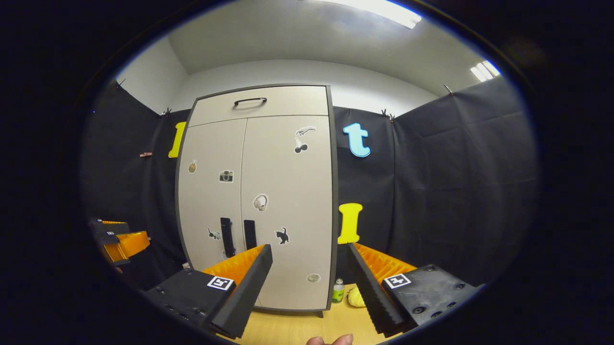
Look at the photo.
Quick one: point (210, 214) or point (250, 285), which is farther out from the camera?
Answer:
point (210, 214)
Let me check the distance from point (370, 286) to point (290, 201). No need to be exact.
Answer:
about 371 mm
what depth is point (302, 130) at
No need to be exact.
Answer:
about 465 mm
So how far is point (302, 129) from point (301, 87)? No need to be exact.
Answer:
about 208 mm
